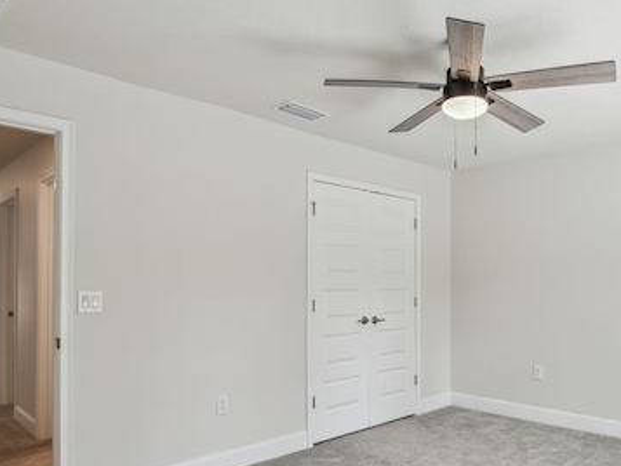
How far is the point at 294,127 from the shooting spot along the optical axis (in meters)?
4.09

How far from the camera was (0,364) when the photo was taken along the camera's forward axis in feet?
19.3

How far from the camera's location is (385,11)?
2.32 meters

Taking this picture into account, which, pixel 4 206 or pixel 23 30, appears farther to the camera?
pixel 4 206

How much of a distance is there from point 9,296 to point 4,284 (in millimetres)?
165

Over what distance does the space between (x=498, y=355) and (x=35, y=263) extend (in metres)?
4.28

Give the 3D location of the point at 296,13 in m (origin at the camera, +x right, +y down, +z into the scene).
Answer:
(-0.04, -0.97, 2.43)

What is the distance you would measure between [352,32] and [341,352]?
2.66 m

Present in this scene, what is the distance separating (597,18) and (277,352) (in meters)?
2.94

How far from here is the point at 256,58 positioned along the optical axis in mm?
2921

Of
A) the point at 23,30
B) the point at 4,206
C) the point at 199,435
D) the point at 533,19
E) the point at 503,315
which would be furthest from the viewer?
the point at 4,206

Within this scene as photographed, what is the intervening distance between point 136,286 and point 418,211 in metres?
2.77

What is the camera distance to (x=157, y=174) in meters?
3.45

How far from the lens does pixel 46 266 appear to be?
4.73m

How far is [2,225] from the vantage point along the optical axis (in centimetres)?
610

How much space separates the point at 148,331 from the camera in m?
3.32

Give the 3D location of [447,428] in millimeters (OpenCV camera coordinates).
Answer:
(1221, 1744, 4260)

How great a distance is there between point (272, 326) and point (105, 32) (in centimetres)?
210

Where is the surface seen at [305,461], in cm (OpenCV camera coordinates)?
(-3, 166, 362)

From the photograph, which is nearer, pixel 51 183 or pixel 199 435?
pixel 199 435

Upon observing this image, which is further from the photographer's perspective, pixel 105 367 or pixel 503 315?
pixel 503 315

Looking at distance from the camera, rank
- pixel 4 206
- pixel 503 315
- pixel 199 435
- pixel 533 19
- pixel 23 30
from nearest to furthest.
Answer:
pixel 533 19 < pixel 23 30 < pixel 199 435 < pixel 503 315 < pixel 4 206

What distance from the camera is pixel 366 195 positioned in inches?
181
